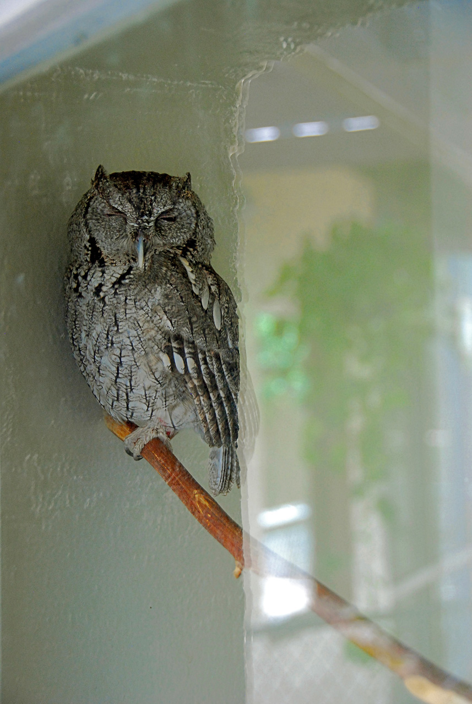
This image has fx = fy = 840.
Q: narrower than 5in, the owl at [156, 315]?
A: yes
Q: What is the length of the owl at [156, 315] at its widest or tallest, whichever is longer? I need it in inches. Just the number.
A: 8.1
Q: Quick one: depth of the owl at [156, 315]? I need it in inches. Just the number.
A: 19.5
